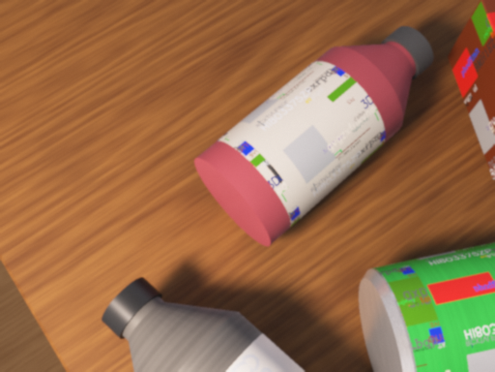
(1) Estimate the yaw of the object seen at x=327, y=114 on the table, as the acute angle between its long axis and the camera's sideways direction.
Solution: approx. 42°
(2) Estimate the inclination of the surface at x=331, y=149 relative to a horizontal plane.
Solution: approx. 39°
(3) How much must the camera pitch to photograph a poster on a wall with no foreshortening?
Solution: approx. 70°
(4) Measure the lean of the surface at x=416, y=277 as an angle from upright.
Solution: approx. 49°
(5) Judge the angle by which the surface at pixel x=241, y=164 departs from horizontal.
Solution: approx. 8°
